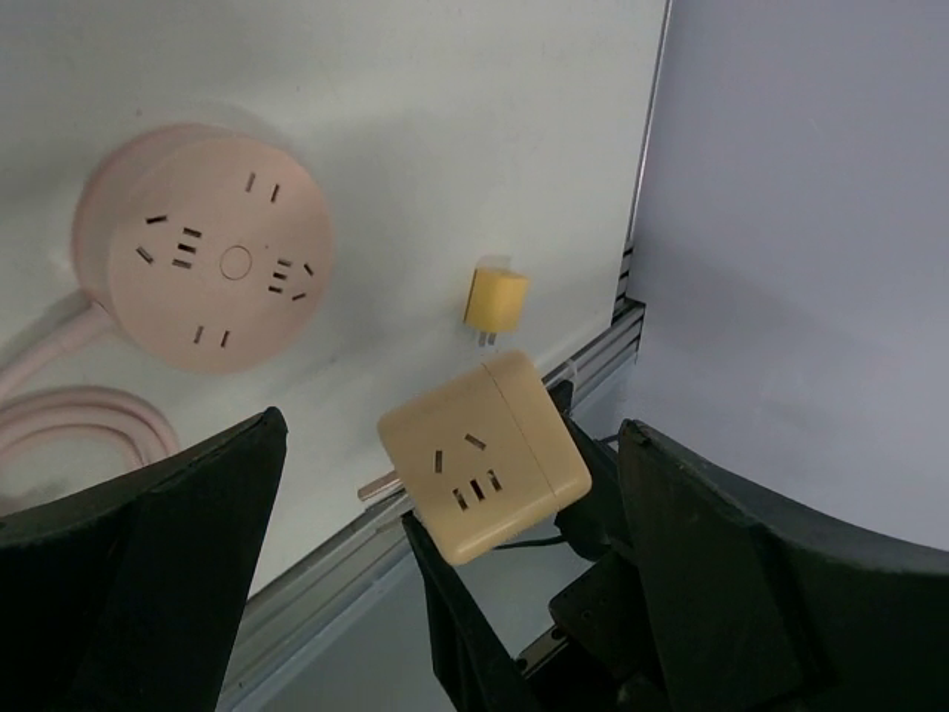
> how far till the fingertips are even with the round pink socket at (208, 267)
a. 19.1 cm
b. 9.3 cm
b
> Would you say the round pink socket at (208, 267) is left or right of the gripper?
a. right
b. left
b
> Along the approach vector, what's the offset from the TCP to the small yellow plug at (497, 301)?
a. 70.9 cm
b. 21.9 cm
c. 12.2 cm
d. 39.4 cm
b
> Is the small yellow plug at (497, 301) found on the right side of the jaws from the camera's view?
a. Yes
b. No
a
